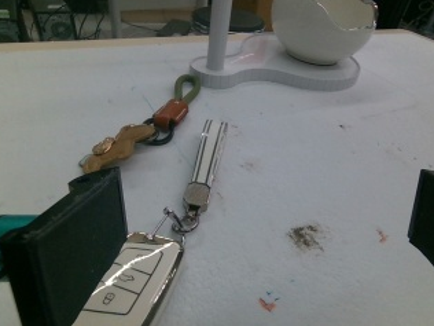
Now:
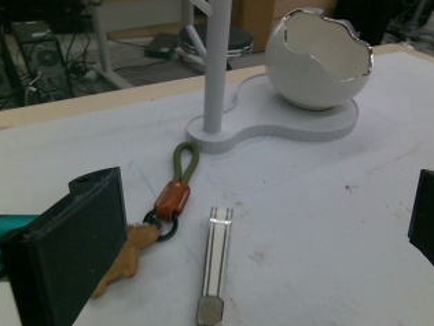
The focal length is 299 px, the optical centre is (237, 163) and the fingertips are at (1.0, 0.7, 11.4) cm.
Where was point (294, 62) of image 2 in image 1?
[300, 11]
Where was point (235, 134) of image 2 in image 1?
[237, 72]
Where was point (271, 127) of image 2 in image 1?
[272, 72]
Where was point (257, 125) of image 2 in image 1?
[259, 69]
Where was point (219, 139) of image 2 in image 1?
[220, 74]
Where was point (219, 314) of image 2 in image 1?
[205, 196]
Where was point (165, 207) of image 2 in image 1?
[162, 116]
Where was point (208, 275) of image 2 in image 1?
[197, 168]
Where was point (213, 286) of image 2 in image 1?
[202, 176]
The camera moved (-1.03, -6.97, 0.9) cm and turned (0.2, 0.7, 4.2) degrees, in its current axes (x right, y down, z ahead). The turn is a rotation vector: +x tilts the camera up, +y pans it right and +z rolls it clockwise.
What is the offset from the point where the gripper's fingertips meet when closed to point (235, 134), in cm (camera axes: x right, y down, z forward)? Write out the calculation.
Match in image 1: (237, 72)
Lens distortion: small
Without the rotation = (237, 72) rotated by (-0.2, -0.7, -4.2) degrees = (227, 73)
Disparity in y = 73 - 134 = -61 px
Pixels from centre = 73 - 163 = -90 px
Depth = (focal length · move down - pixels from centre · move ahead) / disparity = (299 · (-6.97) - (-90) · 0.9) / (-61) = (-2084.03 - (-81)) / (-61) = -2003.03 / (-61) = 32.8 cm
Right of the camera = (x - centre x) · depth / focal length = (235 - 237) · 32.8 / 299 = -0.2 cm
Down from the camera = (y - centre y) · depth / focal length = (134 - 163) · 32.8 / 299 = -3.2 cm
Offset = (right, down, depth) - fingertips = (-0.2, -3.2, 32.8) - (1.0, 0.7, 11.4) = (-1.2, -3.9, 21.4) cm
Between the fingers? no
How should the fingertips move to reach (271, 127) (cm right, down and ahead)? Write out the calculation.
Match in image 1: (272, 72)
Lens distortion: small
Without the rotation = (272, 72) rotated by (-0.2, -0.7, -4.2) degrees = (262, 71)
Disparity in y = 71 - 127 = -56 px
Pixels from centre = 71 - 163 = -92 px
Depth = (focal length · move down - pixels from centre · move ahead) / disparity = (299 · (-6.97) - (-92) · 0.9) / (-56) = (-2084.03 - (-82.8)) / (-56) = -2001.23 / (-56) = 35.7 cm
Right of the camera = (x - centre x) · depth / focal length = (271 - 237) · 35.7 / 299 = 4.1 cm
Down from the camera = (y - centre y) · depth / focal length = (127 - 163) · 35.7 / 299 = -4.3 cm
Offset = (right, down, depth) - fingertips = (4.1, -4.3, 35.7) - (1.0, 0.7, 11.4) = (3.1, -5.0, 24.3) cm
Between the fingers? no
